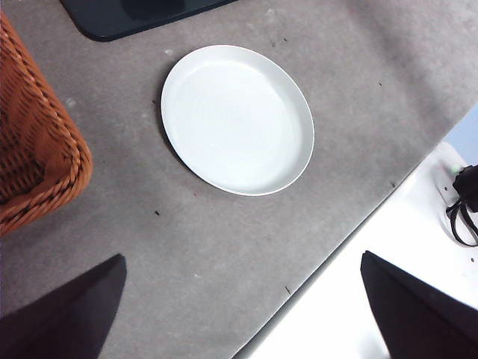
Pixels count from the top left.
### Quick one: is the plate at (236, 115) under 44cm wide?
yep

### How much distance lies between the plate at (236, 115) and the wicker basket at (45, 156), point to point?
20cm

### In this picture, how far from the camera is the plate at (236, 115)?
40cm

